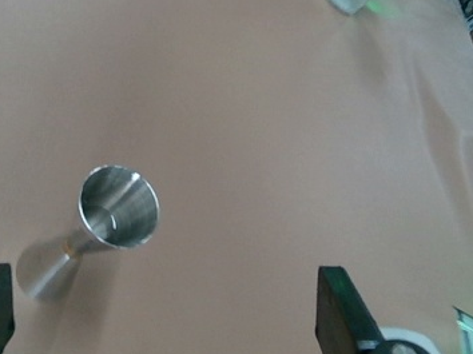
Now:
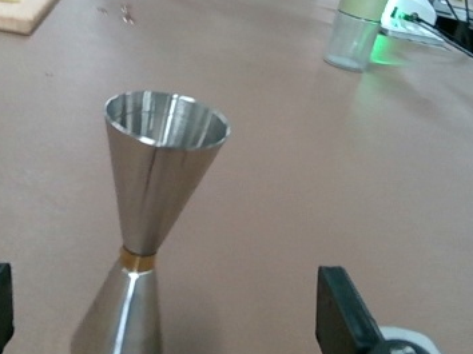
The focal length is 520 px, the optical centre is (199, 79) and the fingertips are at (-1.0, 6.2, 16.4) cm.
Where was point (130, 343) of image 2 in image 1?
[52, 285]
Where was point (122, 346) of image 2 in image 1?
[46, 284]
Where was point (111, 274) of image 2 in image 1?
[55, 244]
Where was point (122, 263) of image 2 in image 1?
[63, 247]
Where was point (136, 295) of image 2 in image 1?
[65, 267]
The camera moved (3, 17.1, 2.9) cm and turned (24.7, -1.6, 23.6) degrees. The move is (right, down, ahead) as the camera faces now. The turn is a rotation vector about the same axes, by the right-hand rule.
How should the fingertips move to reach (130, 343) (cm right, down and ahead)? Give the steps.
Match in image 1: (52, 285)
Lens distortion: small
With the camera's turn undone = (52, 285) rotated by (-24.7, 1.6, -23.6) degrees = (202, 677)
Disparity in y = 677 - 343 = 334 px
Pixels from centre = 677 - 79 = 598 px
Depth = (focal length × move down - pixels from centre × move ahead) / disparity = (520 × 17.1 - 598 × 2.9) / 334 = (8892 - 1734.2) / 334 = 7157.8 / 334 = 21.4 cm
Right of the camera = (x - centre x) × depth / focal length = (130 - 199) × 21.4 / 520 = -2.8 cm
Down from the camera = (y - centre y) × depth / focal length = (343 - 79) × 21.4 / 520 = 10.9 cm
From the fingertips = (right, down, depth) - fingertips = (-2.8, 10.9, 21.4) - (-1.0, 6.2, 16.4) = (-1.8, 4.7, 5.0) cm
Between the fingers? no
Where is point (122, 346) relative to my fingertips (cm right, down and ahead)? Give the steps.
Match in image 1: (46, 284)
Lens distortion: small
With the camera's turn undone = (46, 284) rotated by (-24.7, 1.6, -23.6) degrees = (194, 679)
Disparity in y = 679 - 346 = 333 px
Pixels from centre = 679 - 79 = 600 px
Depth = (focal length × move down - pixels from centre × move ahead) / disparity = (520 × 17.1 - 600 × 2.9) / 333 = (8892 - 1740) / 333 = 7152 / 333 = 21.5 cm
Right of the camera ≈ -3.2 cm
Down from the camera ≈ 11.2 cm
From the fingertips = (right, down, depth) - fingertips = (-3.2, 11.2, 21.5) - (-1.0, 6.2, 16.4) = (-2.2, 5.0, 5.1) cm
Between the fingers? no
